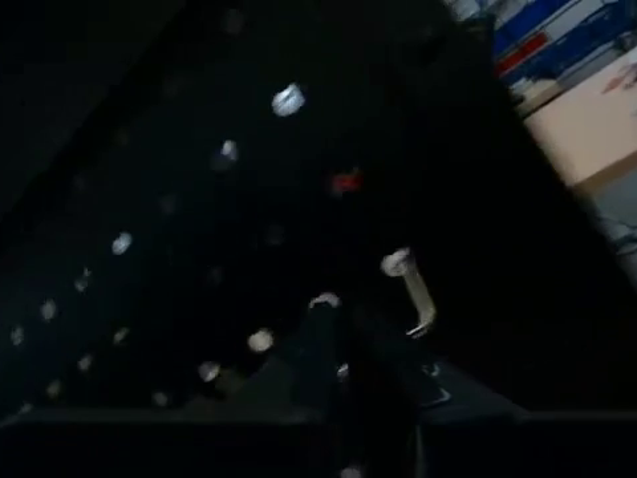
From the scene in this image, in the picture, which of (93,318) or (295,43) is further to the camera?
(93,318)

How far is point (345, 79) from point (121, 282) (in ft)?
0.397

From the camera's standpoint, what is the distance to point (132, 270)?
17.2 centimetres

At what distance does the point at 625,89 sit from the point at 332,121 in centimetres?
109.1

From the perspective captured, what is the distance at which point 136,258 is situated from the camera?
0.554ft

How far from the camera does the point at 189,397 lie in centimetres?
18.6

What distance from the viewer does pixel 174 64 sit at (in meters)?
0.138

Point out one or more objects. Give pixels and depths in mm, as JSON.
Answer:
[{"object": "white peg", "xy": [420, 295], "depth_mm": 135}]

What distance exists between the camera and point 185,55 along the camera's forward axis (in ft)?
0.446

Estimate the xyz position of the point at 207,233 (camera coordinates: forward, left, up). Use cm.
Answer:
(15.2, 3.9, 0.2)

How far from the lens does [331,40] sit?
0.124m

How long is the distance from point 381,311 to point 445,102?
0.216ft

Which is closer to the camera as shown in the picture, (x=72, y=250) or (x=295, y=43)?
(x=295, y=43)

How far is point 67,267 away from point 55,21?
0.100m

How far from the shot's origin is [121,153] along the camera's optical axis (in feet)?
0.510

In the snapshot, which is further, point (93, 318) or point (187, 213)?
point (93, 318)

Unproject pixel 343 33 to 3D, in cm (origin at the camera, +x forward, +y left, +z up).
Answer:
(12.2, -0.7, 5.8)

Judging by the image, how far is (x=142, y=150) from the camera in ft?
0.500
